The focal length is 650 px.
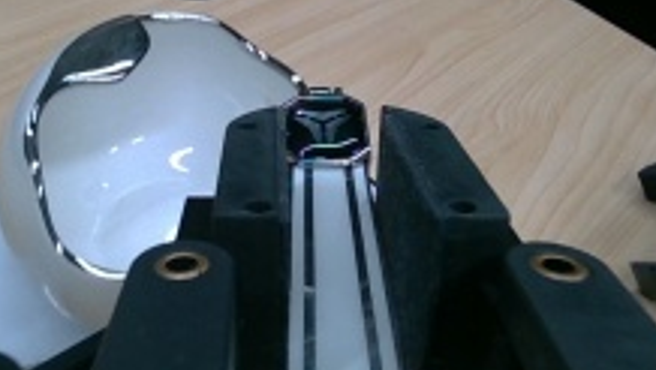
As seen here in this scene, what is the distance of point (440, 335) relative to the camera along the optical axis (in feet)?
0.27

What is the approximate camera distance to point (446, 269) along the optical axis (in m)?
0.08

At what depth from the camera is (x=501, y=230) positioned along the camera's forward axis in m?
0.08

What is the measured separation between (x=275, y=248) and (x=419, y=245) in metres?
0.02

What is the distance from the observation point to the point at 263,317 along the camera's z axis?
0.08m

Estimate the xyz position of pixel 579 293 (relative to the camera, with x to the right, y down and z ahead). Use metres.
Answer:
(0.025, 0.011, 0.070)

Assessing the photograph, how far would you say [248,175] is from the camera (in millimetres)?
86

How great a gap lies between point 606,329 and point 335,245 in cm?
4.0

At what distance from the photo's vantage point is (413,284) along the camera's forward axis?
0.284 feet

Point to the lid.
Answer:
[145, 139]

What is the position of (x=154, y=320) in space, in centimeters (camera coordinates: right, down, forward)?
(-1.7, 1.3, 6.2)

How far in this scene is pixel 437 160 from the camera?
91mm

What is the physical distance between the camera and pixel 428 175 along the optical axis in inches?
3.39

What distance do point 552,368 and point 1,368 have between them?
1.96 inches
